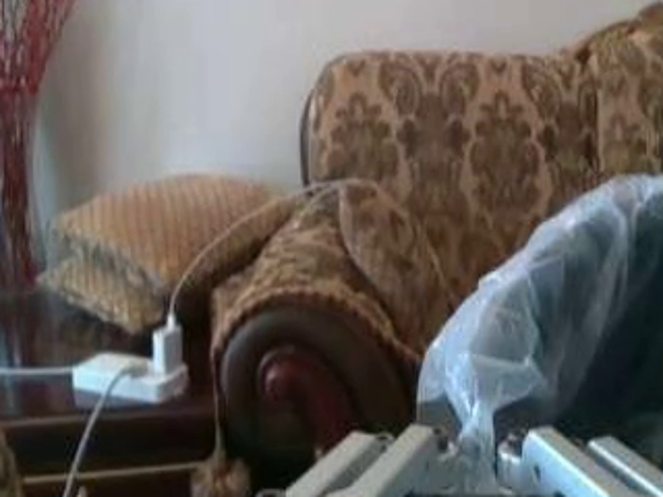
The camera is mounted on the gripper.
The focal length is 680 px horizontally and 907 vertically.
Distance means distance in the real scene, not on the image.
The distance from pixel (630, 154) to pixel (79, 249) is 1.37m.
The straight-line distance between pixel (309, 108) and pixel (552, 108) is 0.65m.
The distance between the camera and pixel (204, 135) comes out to 2.06m.
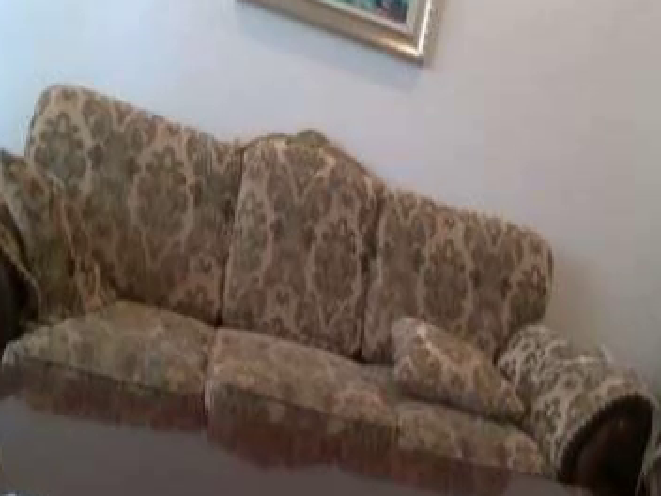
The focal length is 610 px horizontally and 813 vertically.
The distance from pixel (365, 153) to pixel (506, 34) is 0.74m.
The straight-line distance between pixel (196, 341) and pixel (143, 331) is 0.18m.
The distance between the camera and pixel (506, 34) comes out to 2.77m.
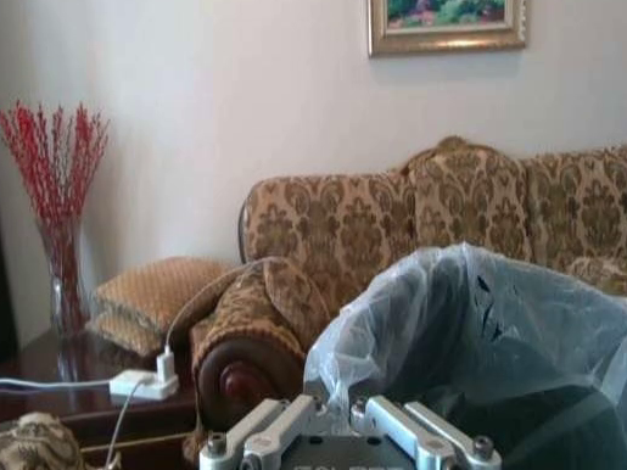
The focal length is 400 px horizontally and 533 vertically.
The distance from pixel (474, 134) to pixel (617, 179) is 0.66m.
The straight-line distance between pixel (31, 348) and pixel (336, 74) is 1.64m.
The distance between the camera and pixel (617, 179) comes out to 1.83m.
